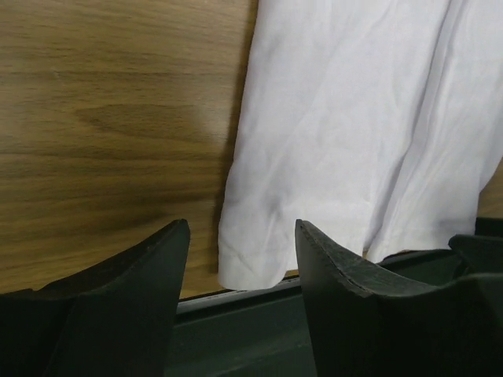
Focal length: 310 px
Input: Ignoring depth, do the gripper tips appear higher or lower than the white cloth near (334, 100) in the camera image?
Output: Lower.
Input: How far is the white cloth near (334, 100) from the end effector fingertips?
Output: About 88 mm.
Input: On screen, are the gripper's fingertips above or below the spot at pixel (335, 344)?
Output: Above.
